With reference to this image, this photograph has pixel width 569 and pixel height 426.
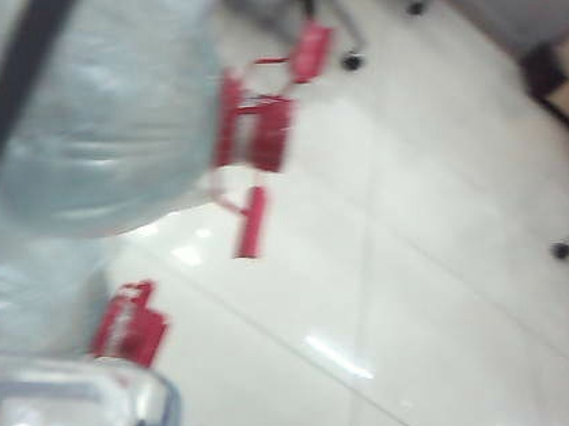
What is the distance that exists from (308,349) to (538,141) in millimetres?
2137

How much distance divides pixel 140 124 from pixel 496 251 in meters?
1.78

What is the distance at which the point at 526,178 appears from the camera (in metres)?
2.59

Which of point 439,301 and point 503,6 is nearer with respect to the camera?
point 439,301

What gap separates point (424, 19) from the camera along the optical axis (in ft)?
9.97

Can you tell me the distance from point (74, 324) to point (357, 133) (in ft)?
4.59

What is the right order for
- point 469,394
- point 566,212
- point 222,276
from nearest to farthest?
point 222,276
point 469,394
point 566,212

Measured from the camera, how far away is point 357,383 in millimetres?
1275

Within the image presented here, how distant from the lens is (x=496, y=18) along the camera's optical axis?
335.6 cm

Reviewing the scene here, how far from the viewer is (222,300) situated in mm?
1180

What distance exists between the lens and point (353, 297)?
1436 mm

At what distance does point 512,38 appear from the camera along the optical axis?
11.208 feet

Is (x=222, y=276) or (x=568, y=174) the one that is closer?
(x=222, y=276)

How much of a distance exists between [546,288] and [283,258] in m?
1.13

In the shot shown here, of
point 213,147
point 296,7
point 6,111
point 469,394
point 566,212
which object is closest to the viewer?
point 6,111

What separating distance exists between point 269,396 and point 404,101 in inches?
57.91

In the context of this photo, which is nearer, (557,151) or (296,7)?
(296,7)

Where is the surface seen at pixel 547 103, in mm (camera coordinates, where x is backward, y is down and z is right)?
(-3326, -565, 1355)

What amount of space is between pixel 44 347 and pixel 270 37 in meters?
1.45

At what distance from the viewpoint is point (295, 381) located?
1173mm

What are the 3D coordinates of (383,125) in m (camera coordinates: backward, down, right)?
(-2.079, -0.291, 0.327)

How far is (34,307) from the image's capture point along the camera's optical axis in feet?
2.01

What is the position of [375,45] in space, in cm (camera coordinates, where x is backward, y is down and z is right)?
(-245.0, -65.4, 35.2)
